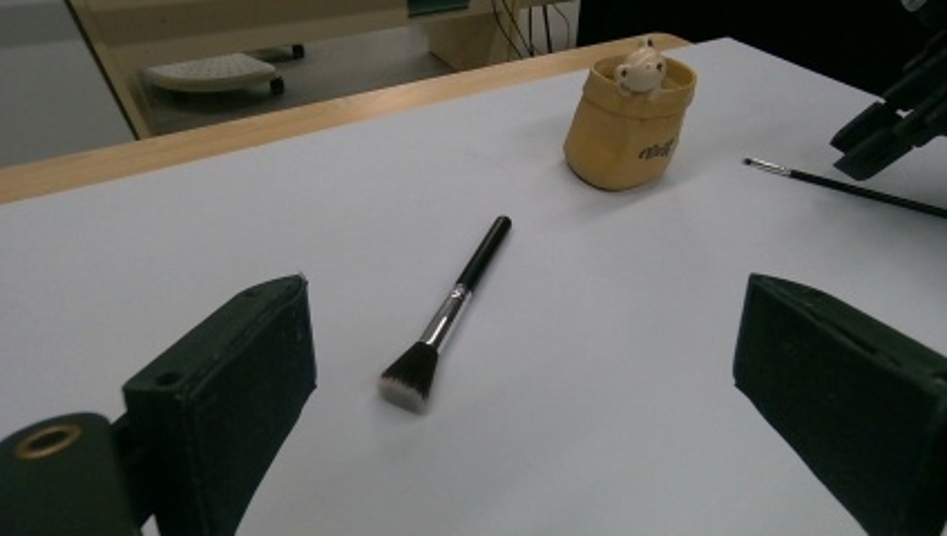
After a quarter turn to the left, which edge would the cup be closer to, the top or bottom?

Top

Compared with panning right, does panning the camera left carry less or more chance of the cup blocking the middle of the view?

Less

